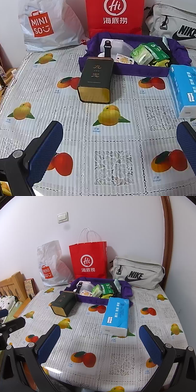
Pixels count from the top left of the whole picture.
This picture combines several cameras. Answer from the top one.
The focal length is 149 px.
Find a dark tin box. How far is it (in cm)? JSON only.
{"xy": [95, 83], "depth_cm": 35.3}
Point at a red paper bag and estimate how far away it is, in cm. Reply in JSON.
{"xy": [115, 5], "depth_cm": 51.9}
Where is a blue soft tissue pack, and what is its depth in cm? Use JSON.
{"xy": [190, 91], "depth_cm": 34.7}
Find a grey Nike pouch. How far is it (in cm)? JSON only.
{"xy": [185, 27], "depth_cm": 56.2}
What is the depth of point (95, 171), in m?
0.259
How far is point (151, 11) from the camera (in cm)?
63.1
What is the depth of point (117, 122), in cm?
34.7
